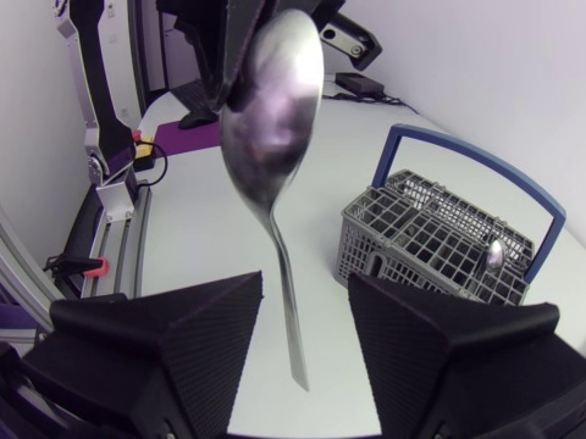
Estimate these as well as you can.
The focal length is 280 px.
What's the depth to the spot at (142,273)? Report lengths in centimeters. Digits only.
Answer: 37.2
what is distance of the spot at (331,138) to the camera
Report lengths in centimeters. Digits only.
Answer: 71.4
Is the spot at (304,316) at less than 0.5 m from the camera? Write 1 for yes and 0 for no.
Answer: 1
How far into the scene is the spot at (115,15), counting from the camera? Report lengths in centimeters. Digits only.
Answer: 167.1
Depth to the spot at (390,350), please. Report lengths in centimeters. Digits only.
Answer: 7.8
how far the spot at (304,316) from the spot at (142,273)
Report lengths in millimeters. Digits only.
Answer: 248
